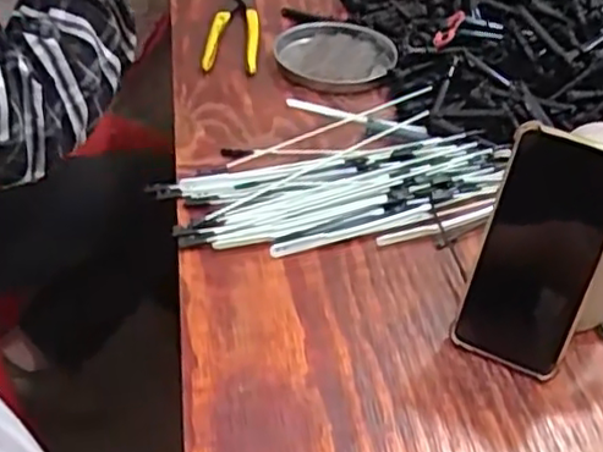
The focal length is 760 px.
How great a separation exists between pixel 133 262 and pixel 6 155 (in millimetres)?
294

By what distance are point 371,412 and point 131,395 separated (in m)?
0.793

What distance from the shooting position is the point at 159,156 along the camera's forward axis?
99.9 cm

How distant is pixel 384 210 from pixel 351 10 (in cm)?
37.8

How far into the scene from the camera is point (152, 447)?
1.178 metres

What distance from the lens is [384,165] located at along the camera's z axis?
0.666 m

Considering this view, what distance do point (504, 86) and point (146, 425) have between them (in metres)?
0.765

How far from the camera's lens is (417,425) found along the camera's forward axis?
48.6 cm

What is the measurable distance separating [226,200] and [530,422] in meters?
0.294

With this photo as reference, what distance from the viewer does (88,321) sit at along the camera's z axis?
1.042 m

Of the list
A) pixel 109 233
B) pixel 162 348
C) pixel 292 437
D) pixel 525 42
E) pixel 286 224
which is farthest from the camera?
pixel 162 348

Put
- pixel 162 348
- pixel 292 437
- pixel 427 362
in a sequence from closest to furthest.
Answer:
pixel 292 437 → pixel 427 362 → pixel 162 348

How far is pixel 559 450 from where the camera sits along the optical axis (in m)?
0.480

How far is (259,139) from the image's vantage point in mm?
718

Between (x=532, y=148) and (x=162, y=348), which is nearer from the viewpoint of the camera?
(x=532, y=148)

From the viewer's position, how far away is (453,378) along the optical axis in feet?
1.685

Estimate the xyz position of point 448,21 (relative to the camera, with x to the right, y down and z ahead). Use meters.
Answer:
(0.161, -0.224, 0.834)

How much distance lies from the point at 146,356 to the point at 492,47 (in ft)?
2.365

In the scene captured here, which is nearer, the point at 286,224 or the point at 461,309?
the point at 461,309

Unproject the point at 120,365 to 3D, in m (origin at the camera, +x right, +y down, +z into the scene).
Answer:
(-0.287, 0.222, 1.213)

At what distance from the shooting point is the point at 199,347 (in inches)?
20.67

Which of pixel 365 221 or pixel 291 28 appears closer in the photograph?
pixel 365 221

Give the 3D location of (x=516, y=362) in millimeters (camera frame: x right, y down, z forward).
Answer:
(150, 95, 523)
